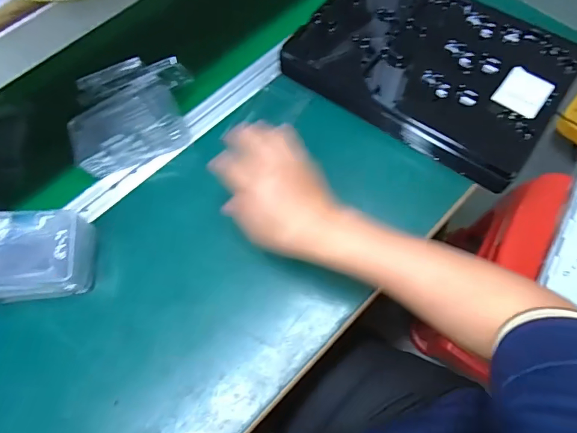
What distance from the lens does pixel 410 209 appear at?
498 mm

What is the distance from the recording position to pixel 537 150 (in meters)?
1.201

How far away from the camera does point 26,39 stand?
0.352 meters

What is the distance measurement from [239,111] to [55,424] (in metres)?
0.400

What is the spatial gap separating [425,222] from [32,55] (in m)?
0.430

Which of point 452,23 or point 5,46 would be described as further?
point 452,23

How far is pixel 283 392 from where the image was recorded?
0.425m

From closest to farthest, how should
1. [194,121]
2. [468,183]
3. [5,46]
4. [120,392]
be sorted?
[5,46] → [120,392] → [468,183] → [194,121]

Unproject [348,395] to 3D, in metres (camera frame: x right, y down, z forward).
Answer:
(0.073, 0.218, 0.510)

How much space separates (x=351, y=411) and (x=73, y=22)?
502 mm

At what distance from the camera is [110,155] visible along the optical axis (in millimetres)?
502

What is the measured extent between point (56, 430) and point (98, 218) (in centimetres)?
22.4

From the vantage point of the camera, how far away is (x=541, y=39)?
0.510m

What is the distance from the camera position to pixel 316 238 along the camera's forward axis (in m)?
0.371

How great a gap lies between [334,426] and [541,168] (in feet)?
3.512

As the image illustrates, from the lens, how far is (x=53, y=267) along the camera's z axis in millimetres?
429

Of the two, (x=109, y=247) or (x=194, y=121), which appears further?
(x=194, y=121)

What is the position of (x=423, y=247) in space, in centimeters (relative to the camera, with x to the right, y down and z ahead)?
(12.0, 2.8, 36.4)

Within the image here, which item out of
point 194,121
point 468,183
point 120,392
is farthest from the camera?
point 194,121

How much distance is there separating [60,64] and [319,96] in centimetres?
38.2

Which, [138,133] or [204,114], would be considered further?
[204,114]

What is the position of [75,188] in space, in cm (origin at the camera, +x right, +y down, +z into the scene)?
(-28.0, -3.8, 55.6)

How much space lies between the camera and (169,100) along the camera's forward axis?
1.795ft
